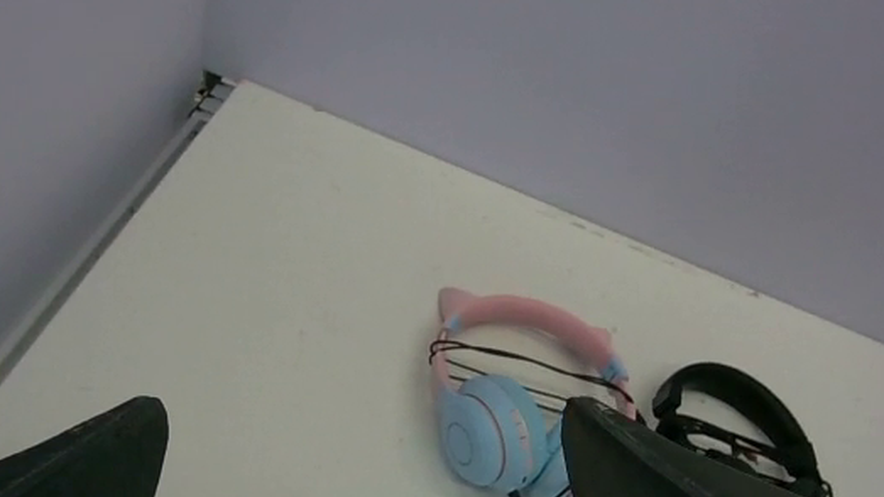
1. The pink headband — left of the gripper or not? Reply YES or NO.
NO
2. By how much should the gripper move forward to bring its tips level with the pink headband?
31.0 cm
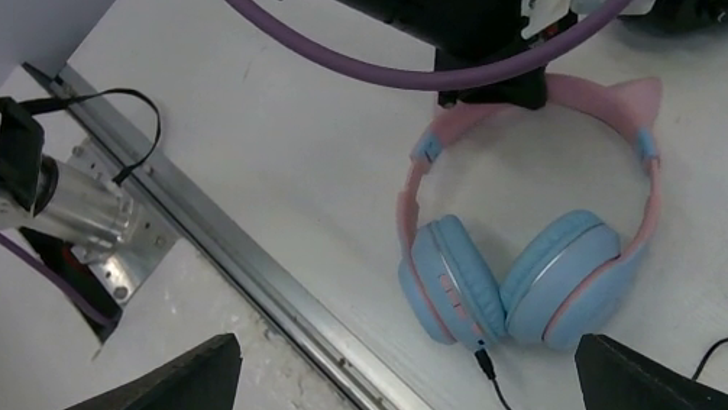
3. The pink ear — left of the gripper or not? Reply YES or NO.
NO
4. By how much should the gripper move forward to bring its tips level with the pink ear?
28.0 cm
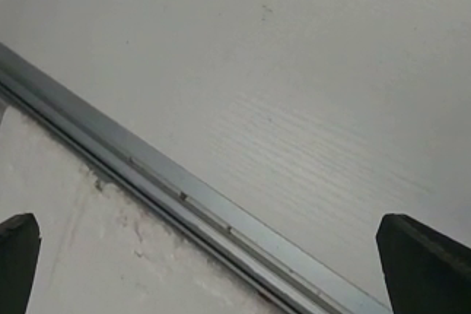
5. The metal rail at pixel (339,311) — left of the gripper or not? Reply YES or NO.
NO
6. By how much should the gripper move forward to bring its tips level with the metal rail at pixel (339,311)?
5.6 cm
